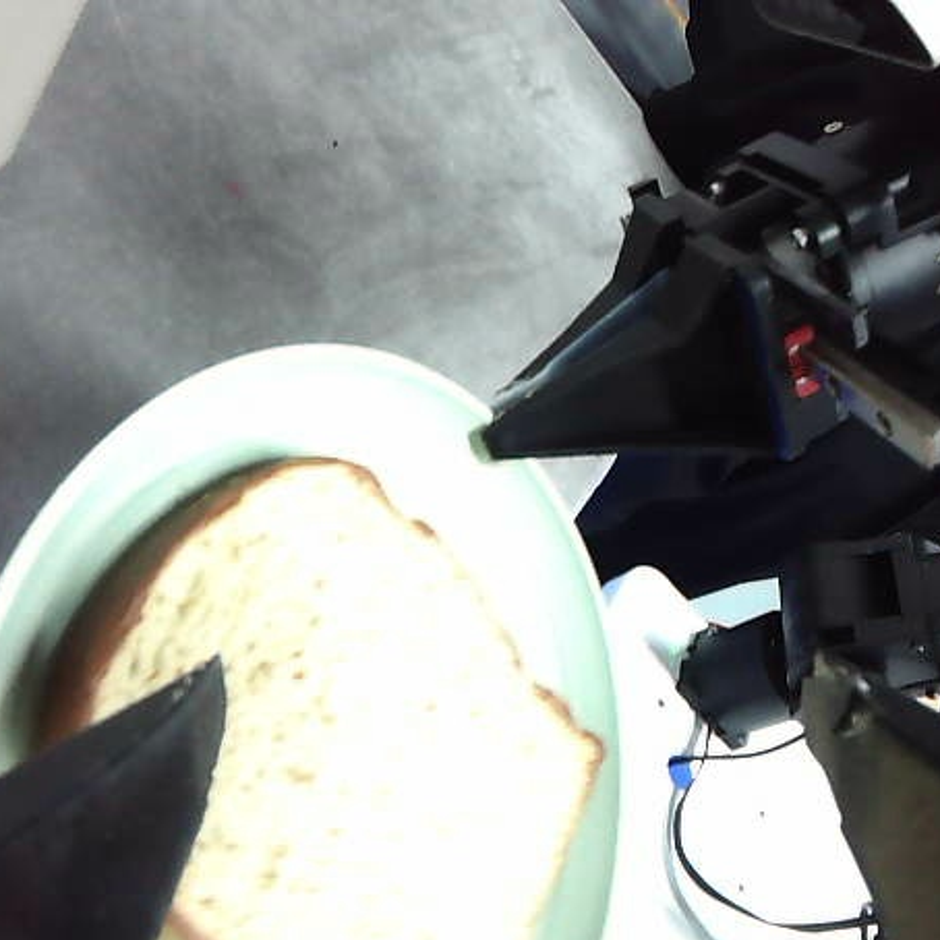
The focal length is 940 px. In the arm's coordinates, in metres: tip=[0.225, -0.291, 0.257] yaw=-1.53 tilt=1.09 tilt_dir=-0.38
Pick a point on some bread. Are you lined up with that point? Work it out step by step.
Bread: at (361, 725)
Spot straight below the gripper: (251, 821)
Offset right in the image ≈ 0.021 m
Offset up in the image ≈ 0.023 m
Image right, in the arm's axes = (cos(yaw), sin(yaw)) = (cos(-1.53), sin(-1.53)) = (0.041, -0.999)
Image up, in the arm's axes = (-sin(yaw), cos(yaw)) = (0.999, 0.041)
Move = offset right × image right + offset up × image up = 0.021 × (0.041, -0.999) + 0.023 × (0.999, 0.041) = (0.024, -0.020) m
New position = tip + move = (0.225, -0.291) + (0.024, -0.020) = (0.249, -0.311) m
Length of the move = √(0.024² + (-0.020)²) = 0.031 m
Lined up (within 0.02 m)? 0.031 ≥ 0.02, so no
